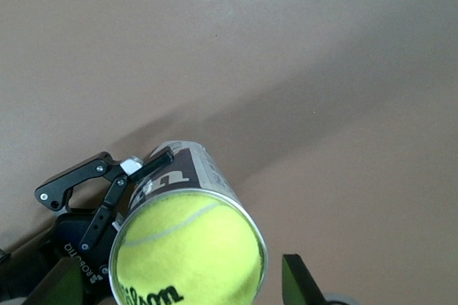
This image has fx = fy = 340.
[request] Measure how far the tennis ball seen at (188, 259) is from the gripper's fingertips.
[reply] ~13 millimetres
